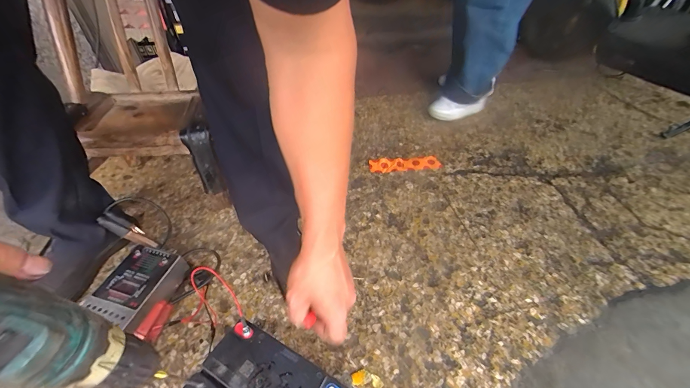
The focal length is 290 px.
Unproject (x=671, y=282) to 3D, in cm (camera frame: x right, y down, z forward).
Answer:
(78.7, 21.4, 70.7)

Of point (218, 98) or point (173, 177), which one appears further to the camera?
point (173, 177)

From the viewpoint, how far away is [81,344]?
0.616 ft

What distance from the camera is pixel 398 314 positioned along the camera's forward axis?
0.581m

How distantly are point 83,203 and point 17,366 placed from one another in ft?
1.697

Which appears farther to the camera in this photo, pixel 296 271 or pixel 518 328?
pixel 518 328

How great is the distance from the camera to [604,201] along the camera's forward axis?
81.3 cm

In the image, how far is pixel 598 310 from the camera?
0.594 metres

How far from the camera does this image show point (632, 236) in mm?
753

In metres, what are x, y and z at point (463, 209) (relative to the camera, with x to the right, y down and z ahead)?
(0.317, 0.041, 0.782)

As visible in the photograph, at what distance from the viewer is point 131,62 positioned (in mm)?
709

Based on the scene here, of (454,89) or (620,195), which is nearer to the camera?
(620,195)

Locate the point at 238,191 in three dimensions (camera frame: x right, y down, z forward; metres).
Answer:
(-0.205, -0.005, 0.564)

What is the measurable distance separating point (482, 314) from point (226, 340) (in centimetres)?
47.6

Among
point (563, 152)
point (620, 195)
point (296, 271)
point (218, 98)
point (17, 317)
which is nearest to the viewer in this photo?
point (17, 317)

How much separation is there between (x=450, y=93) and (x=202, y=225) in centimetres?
97.4

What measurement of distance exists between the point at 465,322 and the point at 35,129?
78.3cm

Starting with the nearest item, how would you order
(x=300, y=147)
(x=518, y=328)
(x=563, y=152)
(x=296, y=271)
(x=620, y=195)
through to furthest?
(x=300, y=147)
(x=296, y=271)
(x=518, y=328)
(x=620, y=195)
(x=563, y=152)

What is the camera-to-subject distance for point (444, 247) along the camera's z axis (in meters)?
0.695

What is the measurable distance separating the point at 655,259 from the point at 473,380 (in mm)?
618

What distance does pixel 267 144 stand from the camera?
1.434ft

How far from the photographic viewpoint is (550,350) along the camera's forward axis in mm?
541

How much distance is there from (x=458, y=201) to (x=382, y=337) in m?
0.427
